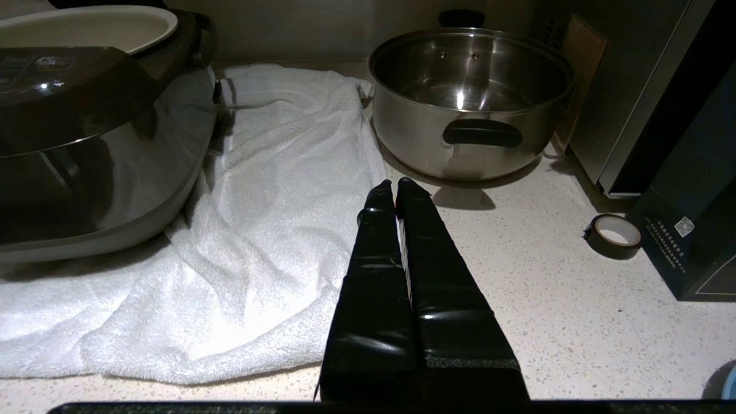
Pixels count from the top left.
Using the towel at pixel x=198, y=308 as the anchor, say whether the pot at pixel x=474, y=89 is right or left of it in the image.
right
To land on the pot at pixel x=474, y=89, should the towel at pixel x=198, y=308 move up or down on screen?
up
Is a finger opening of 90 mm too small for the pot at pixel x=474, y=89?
Yes
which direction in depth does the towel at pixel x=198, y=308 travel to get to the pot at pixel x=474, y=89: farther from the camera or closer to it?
farther
